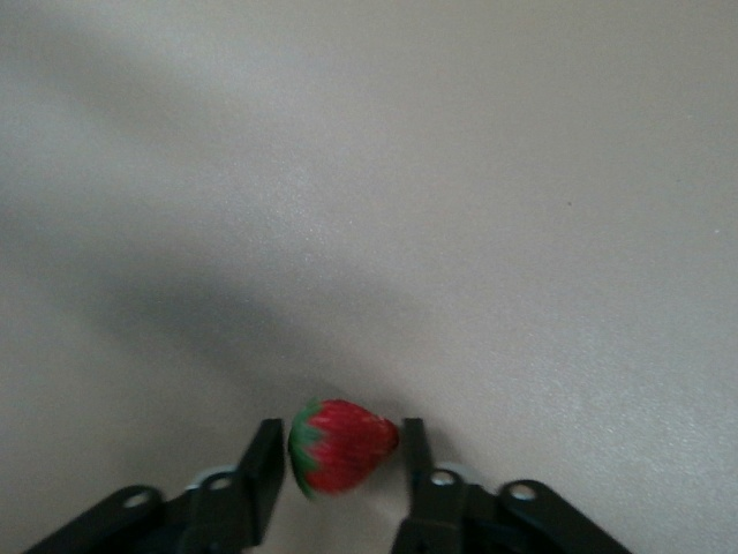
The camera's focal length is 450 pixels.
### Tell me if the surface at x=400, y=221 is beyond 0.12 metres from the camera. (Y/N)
Y

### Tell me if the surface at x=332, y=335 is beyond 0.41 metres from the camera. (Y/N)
N

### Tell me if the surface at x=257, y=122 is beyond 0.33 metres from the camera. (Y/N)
N

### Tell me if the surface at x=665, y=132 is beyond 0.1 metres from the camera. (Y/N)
Y

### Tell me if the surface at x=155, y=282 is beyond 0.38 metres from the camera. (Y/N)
N

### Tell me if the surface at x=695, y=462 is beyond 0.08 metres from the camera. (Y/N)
Y

